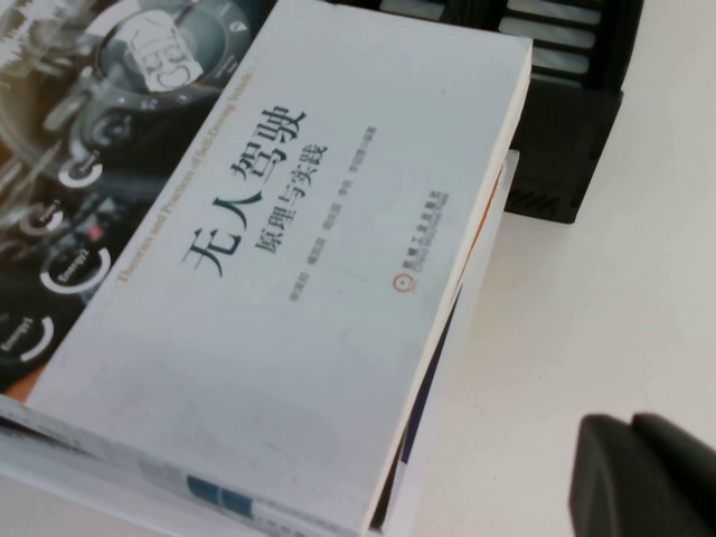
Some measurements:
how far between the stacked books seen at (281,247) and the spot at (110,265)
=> 5.5 cm
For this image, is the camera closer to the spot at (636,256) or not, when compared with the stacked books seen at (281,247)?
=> no
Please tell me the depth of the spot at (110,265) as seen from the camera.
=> 21.6 cm
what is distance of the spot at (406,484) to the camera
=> 25.3 cm
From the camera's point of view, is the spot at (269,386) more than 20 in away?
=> no
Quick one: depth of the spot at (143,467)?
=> 19.0 cm
